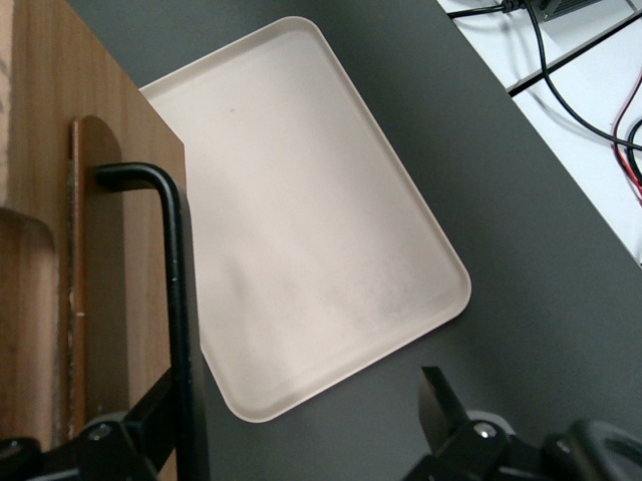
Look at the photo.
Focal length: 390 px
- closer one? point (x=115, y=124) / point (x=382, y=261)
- Point (x=115, y=124)
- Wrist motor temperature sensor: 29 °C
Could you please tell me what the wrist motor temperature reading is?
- 29 °C
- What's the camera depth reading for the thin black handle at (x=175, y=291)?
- 13.1 cm
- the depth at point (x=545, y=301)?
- 39.0 cm
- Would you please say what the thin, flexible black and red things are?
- They appear to be cables or wires.
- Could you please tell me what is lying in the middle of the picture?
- It is a shallow, empty tray with rounded corners.
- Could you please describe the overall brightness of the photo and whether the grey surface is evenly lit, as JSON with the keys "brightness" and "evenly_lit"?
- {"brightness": "moderate", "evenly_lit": false}
